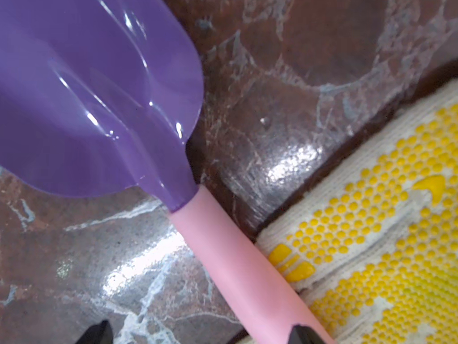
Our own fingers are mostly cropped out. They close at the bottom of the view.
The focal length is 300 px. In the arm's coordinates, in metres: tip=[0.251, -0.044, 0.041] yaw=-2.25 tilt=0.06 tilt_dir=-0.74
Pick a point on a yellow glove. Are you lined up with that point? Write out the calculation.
Yellow glove: at (453, 220)
Going straight down, the gripper lands at: (200, 254)
Offset right in the picture ≈ 0.093 m
Offset up in the picture ≈ 0.023 m
Picture right, in the arm's axes = (cos(yaw), sin(yaw)) = (cos(-2.25), sin(-2.25)) = (-0.628, -0.778)
Picture up, in the arm's axes = (-sin(yaw), cos(yaw)) = (0.778, -0.628)
Move = offset right * picture right + offset up * picture up = 0.093 * (-0.628, -0.778) + 0.023 * (0.778, -0.628) = (-0.041, -0.087) m
Target = tip + move = (0.251, -0.044) + (-0.041, -0.087) = (0.210, -0.131) m
Distance to move = sqrt((-0.041)^2 + (-0.087)^2) = 0.096 m
Lined up (within 0.02 m)? 0.096 >= 0.02, so no
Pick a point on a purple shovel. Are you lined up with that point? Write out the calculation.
Purple shovel: at (10, 48)
Going straight down, the gripper lands at: (200, 254)
Offset right in the picture ≈ -0.053 m
Offset up in the picture ≈ 0.079 m
Picture right, in the arm's axes = (cos(yaw), sin(yaw)) = (cos(-2.25), sin(-2.25)) = (-0.628, -0.778)
Picture up, in the arm's axes = (-sin(yaw), cos(yaw)) = (0.778, -0.628)
Move = offset right * picture right + offset up * picture up = -0.053 * (-0.628, -0.778) + 0.079 * (0.778, -0.628) = (0.095, -0.008) m
Target = tip + move = (0.251, -0.044) + (0.095, -0.008) = (0.346, -0.052) m
Distance to move = sqrt(0.095^2 + (-0.008)^2) = 0.095 m
Lined up (within 0.02 m)? 0.095 >= 0.02, so no
